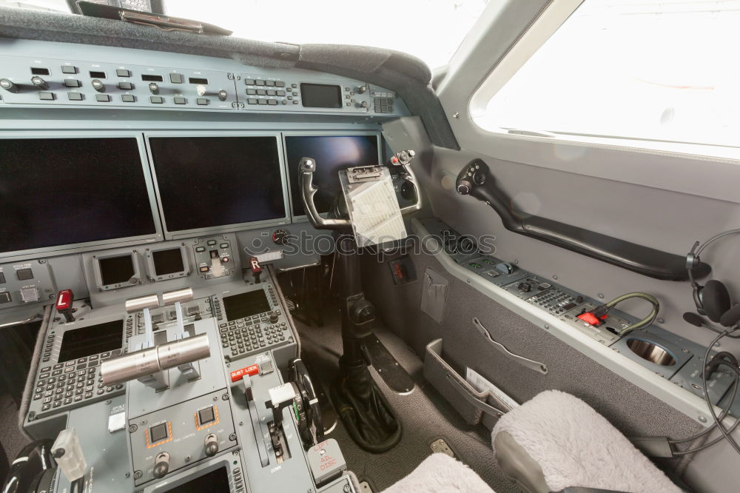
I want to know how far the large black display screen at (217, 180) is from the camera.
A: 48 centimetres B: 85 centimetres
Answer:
B
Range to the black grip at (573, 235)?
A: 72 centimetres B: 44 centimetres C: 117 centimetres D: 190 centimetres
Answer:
A
